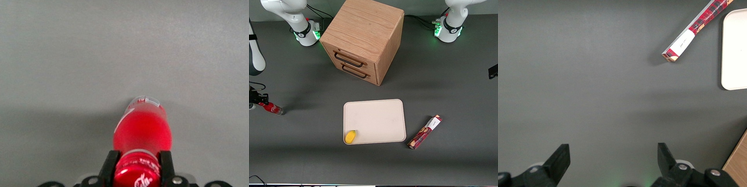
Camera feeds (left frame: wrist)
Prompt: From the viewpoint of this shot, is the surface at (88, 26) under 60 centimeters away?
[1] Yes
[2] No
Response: 1

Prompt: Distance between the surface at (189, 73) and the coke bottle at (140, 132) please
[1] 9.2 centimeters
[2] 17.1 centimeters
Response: 2

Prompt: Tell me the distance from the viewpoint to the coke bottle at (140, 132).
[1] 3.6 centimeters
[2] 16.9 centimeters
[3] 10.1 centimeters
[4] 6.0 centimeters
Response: 2

